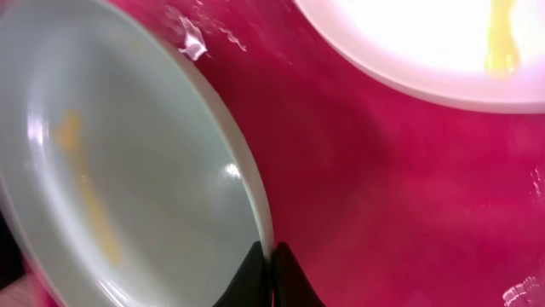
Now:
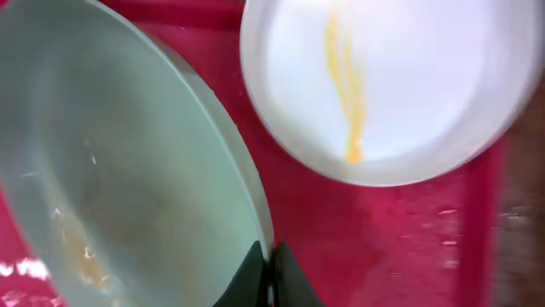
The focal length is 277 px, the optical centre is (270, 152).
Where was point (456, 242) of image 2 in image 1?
out of view
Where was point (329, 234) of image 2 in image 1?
[468, 198]
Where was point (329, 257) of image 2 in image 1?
[473, 235]
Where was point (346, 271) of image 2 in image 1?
[510, 256]
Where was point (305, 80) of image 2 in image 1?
out of view
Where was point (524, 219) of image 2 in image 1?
out of view
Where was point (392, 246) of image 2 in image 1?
out of view
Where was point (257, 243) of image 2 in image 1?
on the gripper
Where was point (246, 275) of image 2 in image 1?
on the gripper
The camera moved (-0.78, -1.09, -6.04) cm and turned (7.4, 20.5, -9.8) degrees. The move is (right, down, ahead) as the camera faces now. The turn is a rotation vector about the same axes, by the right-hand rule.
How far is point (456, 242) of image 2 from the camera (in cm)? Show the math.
In image 1: out of view, so can't triangulate
Depth ≈ 19.9 cm
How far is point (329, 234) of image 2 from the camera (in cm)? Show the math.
In image 1: (468, 198)
Lens distortion: small
Without the rotation = (468, 198) rotated by (-7.4, -20.5, 9.8) degrees = (337, 247)
Disparity in y = 247 − 234 = 13 px
Pixels from centre = 247 − 152 = 95 px
Depth = (focal length × move down − pixels from centre × move ahead) ÷ disparity = (277 × (-1.09) − 95 × (-6.04)) ÷ 13 = (-301.93 − (-573.8)) ÷ 13 = 271.87 ÷ 13 = 20.9 cm
